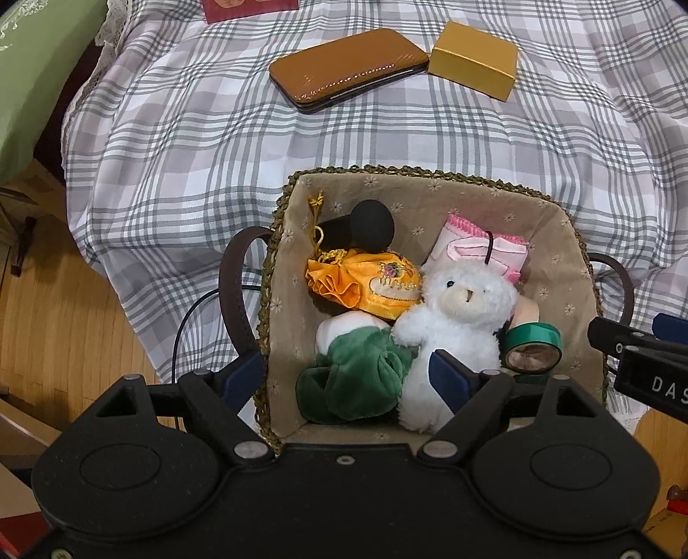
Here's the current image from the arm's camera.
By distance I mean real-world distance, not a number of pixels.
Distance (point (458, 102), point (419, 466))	29.9 cm
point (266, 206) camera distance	23.9 cm
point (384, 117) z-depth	24.8 cm
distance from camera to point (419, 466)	5.5 cm
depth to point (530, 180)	23.1 cm
